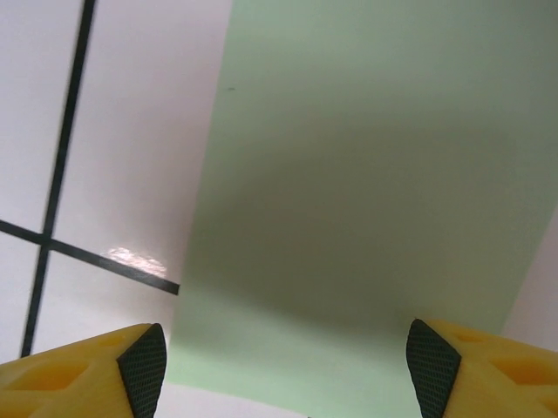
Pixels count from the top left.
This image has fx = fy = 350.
**Does the surface at (540, 355) lie farther from the camera than the surface at (395, 125)?
[1] No [2] Yes**
[1] No

**How far from the camera would you say the surface at (481, 254) is?
[1] 9.7 centimeters [2] 4.5 centimeters [3] 6.6 centimeters [4] 3.1 centimeters**
[1] 9.7 centimeters

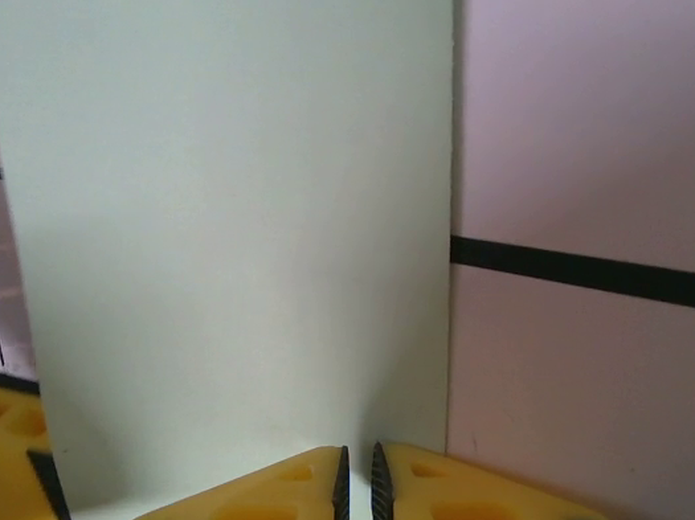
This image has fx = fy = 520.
**Does the surface at (204, 140) lie farther from the camera than the surface at (114, 425)?
[1] Yes [2] No**
[2] No

**How far from the camera would you say the surface at (93, 346) is?
[1] 17.9 centimeters [2] 11.8 centimeters [3] 7.8 centimeters**
[2] 11.8 centimeters

